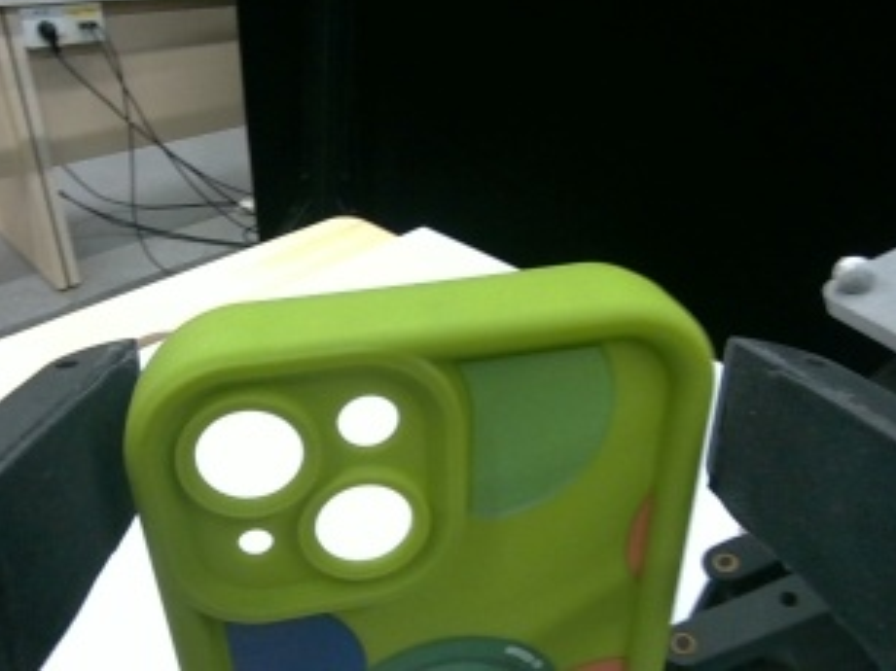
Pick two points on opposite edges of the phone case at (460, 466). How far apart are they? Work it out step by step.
Actual size ~ 7.2 cm
Edge pixels: (126, 466), (696, 466)
Size in pixels = 696 - 126 = 570 px
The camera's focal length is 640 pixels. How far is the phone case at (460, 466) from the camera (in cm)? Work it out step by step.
Distance from the camera = focal length * actual size / size in pixels = 640 * 7.2 / 570 = 8.1 cm
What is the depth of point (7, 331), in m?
1.530
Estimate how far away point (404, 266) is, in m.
0.493
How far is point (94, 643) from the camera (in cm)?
24.1
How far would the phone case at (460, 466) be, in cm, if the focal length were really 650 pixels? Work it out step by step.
Distance from the camera = focal length * actual size / size in pixels = 650 * 7.2 / 570 = 8.2 cm
